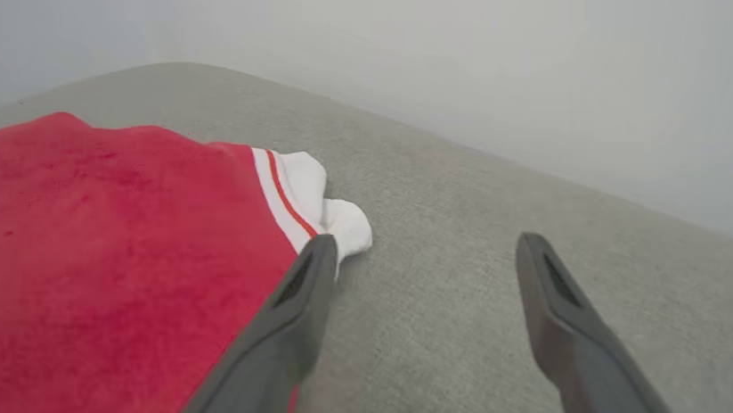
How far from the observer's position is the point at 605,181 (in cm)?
47.7

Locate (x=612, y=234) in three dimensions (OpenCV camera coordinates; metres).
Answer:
(0.174, 0.020, 0.298)

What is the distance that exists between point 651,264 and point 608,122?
0.738 ft

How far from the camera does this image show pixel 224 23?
71.8cm

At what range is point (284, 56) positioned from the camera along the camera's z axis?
675mm

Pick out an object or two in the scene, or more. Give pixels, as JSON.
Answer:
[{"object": "garment", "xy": [51, 269]}]

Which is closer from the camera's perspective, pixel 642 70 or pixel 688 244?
pixel 688 244

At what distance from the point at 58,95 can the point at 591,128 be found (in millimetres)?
555

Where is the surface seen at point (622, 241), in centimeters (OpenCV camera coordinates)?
(17.7, 2.5, 29.2)

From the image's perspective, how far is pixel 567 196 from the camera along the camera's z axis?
33.5cm

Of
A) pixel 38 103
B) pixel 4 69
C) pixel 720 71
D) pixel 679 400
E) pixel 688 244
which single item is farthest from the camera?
pixel 4 69

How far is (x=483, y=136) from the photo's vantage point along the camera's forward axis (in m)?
0.539

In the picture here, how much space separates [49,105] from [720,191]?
2.192 ft

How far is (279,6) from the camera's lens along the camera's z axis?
63.1 centimetres

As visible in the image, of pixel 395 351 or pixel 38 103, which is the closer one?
pixel 395 351

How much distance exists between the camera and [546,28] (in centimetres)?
43.1

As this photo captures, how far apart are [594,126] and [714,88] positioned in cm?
11.6

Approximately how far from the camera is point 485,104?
517 mm
